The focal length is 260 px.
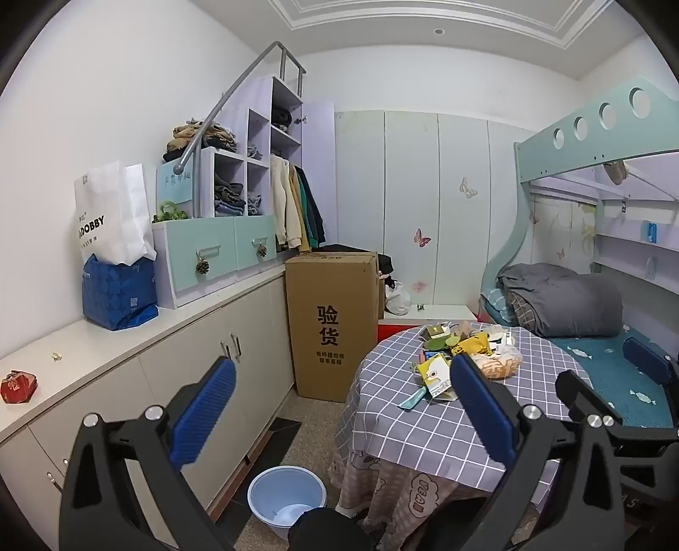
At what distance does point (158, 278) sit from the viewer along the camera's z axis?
2.404 ft

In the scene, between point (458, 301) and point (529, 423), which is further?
point (458, 301)

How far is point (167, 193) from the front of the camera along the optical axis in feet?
3.027

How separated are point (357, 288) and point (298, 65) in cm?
181.2

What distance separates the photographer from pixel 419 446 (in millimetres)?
323

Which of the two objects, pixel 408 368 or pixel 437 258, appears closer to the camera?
pixel 408 368

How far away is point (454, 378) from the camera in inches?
4.12

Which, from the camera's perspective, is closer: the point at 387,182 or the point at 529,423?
the point at 529,423

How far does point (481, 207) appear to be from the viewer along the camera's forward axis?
163.9cm

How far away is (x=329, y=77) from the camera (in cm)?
161.4

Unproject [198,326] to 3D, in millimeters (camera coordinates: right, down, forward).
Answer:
(-447, 132, 722)

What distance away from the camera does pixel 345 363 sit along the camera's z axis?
53.18 inches

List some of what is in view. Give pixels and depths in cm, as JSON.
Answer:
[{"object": "light blue plastic bucket", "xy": [287, 496], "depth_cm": 71.5}]

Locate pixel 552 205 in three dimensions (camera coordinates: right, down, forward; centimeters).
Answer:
(163.1, -60.8, 146.6)

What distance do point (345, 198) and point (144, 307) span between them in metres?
1.509

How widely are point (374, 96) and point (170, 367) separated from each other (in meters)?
2.080

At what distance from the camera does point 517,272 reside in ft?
4.946

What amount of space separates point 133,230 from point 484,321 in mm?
2017
